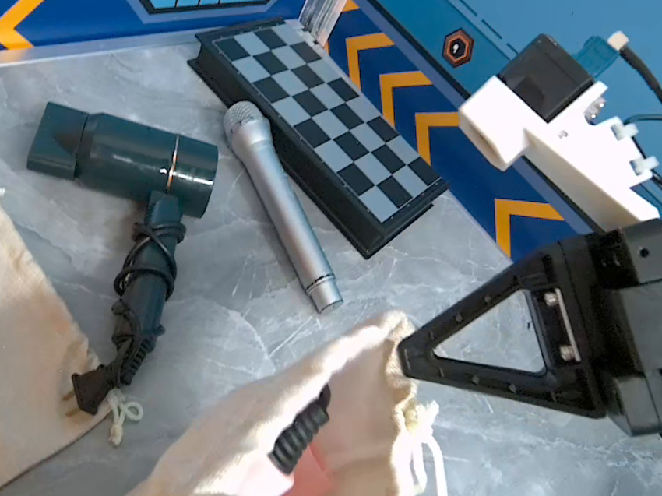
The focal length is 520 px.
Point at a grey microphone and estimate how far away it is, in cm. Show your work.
Pixel: (248, 131)
Edges: (236, 103), (326, 311)
Apparent span = √((326 - 236)² + (311 - 103)²) = 227 px
True span ≈ 23.0 cm
Depth = focal length × true span / apparent span = 520 × 23.0 / 227 = 52.7 cm
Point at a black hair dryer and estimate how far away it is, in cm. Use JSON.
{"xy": [134, 161], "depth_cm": 45.1}
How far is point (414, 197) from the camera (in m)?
0.598
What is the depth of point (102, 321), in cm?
41.9
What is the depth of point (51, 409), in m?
0.365
